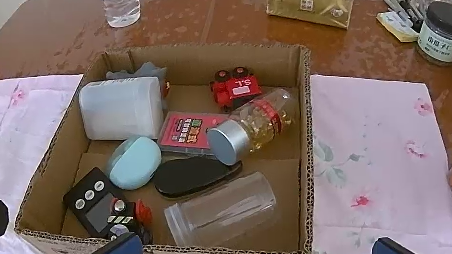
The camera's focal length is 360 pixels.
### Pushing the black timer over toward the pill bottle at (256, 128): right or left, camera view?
right

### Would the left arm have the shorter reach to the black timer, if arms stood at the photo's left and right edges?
yes

